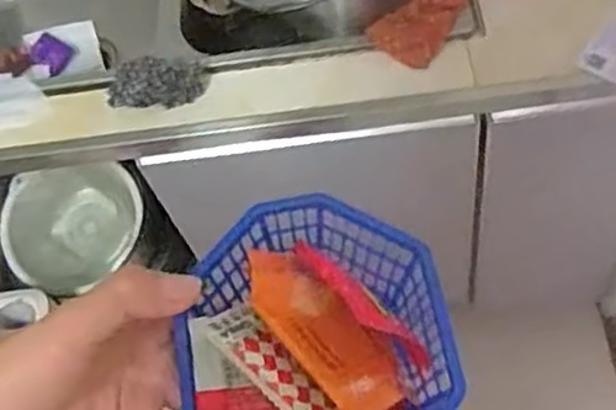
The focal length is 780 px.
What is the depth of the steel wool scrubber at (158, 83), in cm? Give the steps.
Endpoints: (108, 83), (208, 85)
Real span ≈ 10.7 cm
Span in the image = sqrt((208 - 108)^2 + (85 - 83)^2) = 100 px
Depth = focal length * real span / span in the image = 780 * 10.7 / 100 = 83.5 cm
